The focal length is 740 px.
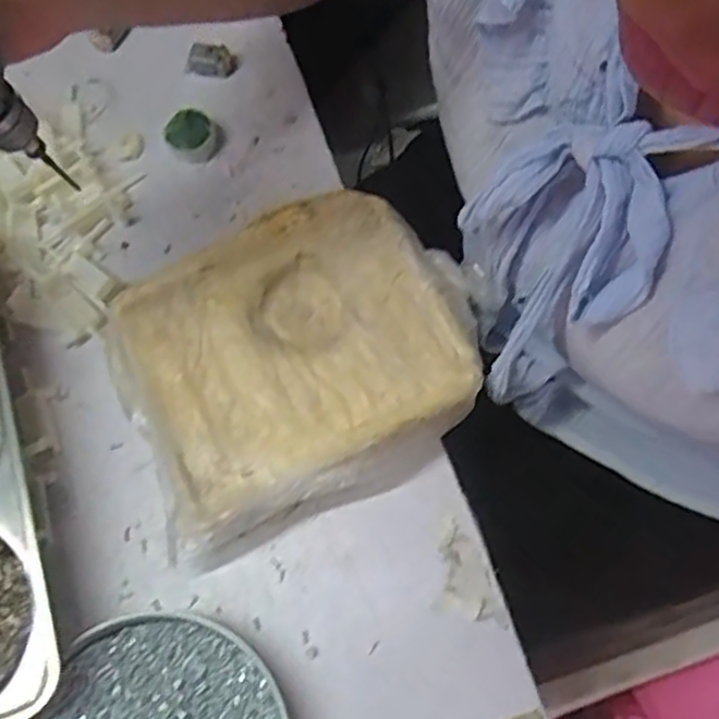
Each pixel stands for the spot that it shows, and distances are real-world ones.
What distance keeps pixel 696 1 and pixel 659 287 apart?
223 mm

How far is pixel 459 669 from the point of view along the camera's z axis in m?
0.387

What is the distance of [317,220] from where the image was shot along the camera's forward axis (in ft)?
1.446

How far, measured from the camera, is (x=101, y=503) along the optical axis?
0.418 meters

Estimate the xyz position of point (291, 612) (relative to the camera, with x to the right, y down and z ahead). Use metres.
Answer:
(-0.037, 0.136, 0.396)

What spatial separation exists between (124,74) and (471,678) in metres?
0.457

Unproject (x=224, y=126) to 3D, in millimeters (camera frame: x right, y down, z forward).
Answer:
(-93, -161, 510)

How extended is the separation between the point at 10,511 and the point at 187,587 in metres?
0.101

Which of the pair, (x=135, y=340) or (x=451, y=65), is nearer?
(x=451, y=65)

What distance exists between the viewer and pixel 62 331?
0.453 meters

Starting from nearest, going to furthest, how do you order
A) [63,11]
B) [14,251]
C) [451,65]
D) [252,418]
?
[63,11]
[451,65]
[252,418]
[14,251]

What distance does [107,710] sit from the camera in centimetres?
37.1

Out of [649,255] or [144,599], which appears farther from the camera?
[144,599]

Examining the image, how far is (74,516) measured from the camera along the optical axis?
1.363ft

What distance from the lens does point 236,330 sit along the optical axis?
1.405 ft

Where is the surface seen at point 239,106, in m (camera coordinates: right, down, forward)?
(-0.085, -0.179, 0.519)

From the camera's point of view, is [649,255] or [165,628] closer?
[649,255]

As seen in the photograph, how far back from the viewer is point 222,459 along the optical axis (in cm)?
40.0

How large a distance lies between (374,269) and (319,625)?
0.664 ft

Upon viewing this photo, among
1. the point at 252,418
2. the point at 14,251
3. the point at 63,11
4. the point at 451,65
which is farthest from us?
the point at 14,251

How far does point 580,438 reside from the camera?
49.5cm

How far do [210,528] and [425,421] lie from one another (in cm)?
12.5

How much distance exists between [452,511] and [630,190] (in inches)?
8.16
